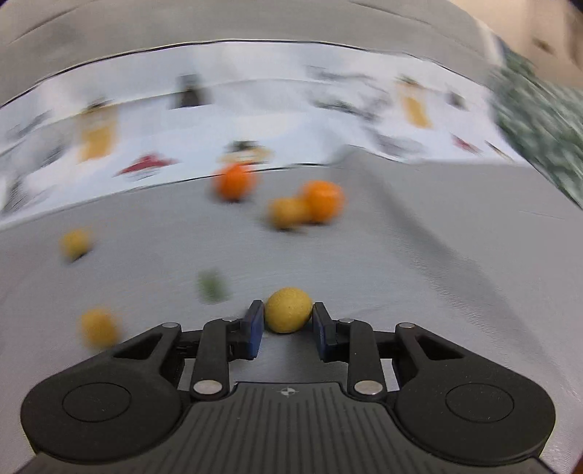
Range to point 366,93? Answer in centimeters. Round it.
46 centimeters, roughly.
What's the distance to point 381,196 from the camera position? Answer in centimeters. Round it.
It's 27 centimeters away.
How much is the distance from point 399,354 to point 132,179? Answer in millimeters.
Close to 345 millimeters.
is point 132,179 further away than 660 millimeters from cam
no
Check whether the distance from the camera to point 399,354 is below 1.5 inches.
no
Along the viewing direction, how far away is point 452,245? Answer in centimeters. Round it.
About 22 centimeters.
